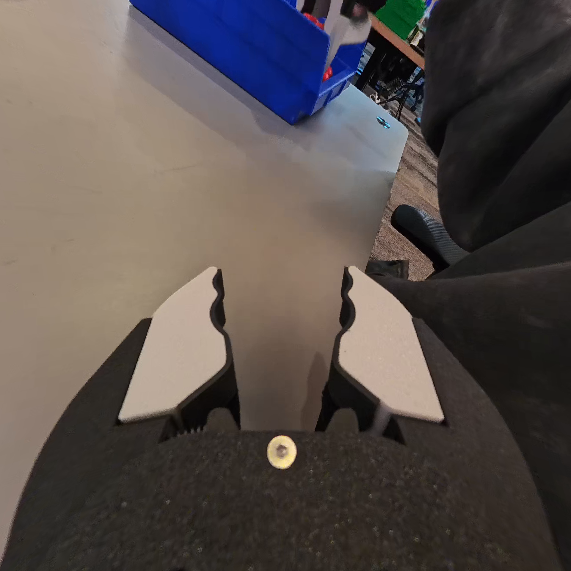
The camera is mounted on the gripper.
The camera sees the spot at pixel <165, 183> at a depth of 0.206 m.
As far as I can tell, the spot at pixel <502, 139> is 0.234 m from the camera.
As far as I can tell, the spot at pixel <364, 139> is 0.426 m from the camera.
